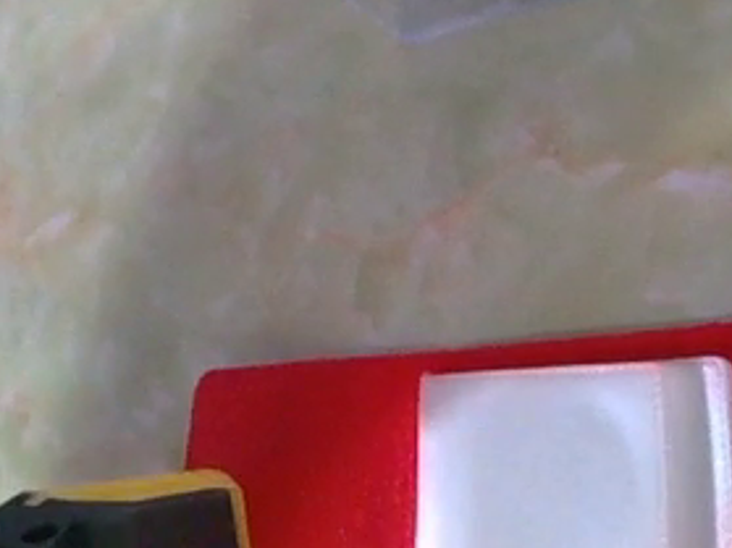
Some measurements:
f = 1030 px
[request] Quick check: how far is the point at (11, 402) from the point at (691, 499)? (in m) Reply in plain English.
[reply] About 0.245 m apart.
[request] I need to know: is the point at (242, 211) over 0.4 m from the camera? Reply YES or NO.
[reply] NO.
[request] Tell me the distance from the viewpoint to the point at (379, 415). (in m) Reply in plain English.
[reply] I'd say 0.237 m.
